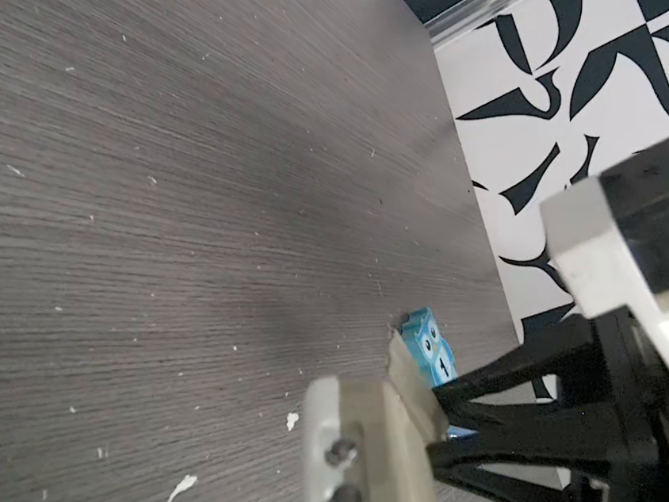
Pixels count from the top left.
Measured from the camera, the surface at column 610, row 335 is 21 cm away.
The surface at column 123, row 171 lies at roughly 24 cm from the camera.
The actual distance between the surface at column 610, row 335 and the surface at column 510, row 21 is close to 76 cm.
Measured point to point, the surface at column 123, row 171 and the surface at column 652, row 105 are 73 cm apart.
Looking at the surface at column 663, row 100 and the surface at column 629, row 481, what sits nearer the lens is the surface at column 629, row 481.
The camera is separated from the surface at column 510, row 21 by 84 cm.
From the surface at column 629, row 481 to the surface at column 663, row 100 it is 69 cm.
